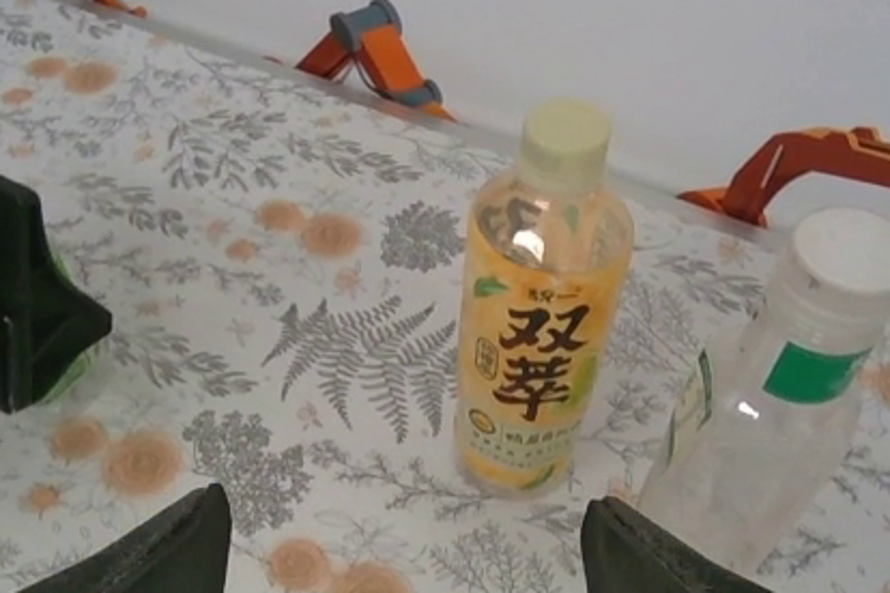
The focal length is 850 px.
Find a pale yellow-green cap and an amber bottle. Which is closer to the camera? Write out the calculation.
Pale yellow-green cap: pixel (566, 136), depth ≈ 27.9 cm
Amber bottle: pixel (540, 310), depth ≈ 31.6 cm
Comparison: 27.9 < 31.6
Answer: pale yellow-green cap
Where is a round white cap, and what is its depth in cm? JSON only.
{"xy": [856, 252], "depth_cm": 26.0}
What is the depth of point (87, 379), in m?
0.488
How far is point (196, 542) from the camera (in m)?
0.127
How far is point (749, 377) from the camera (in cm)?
30.3
